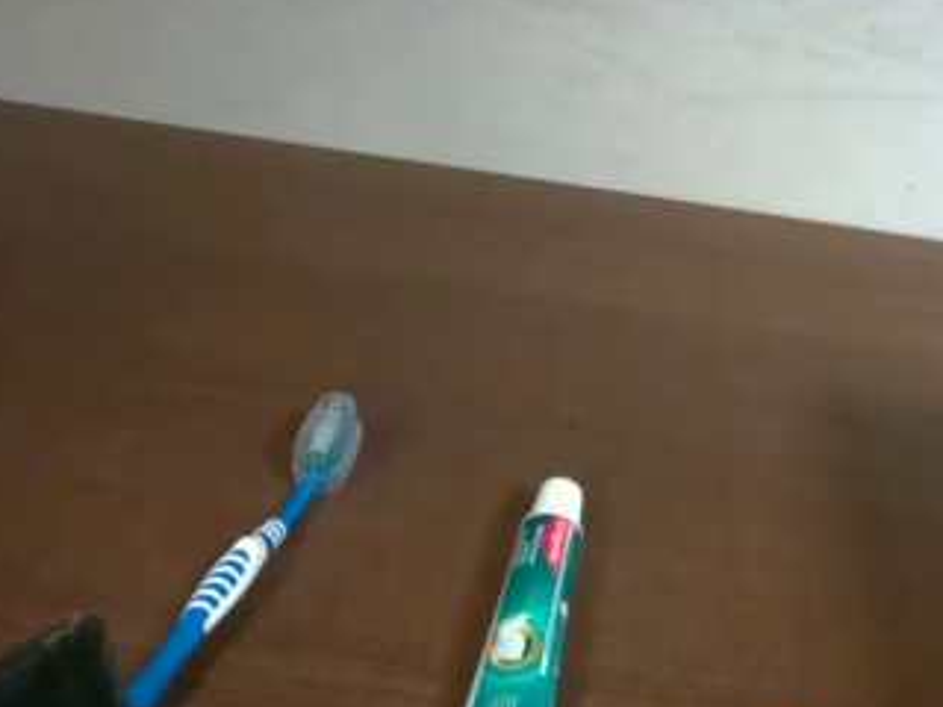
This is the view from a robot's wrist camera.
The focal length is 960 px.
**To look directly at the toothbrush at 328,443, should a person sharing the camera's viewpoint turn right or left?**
left

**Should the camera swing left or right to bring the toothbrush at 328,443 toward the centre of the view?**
left

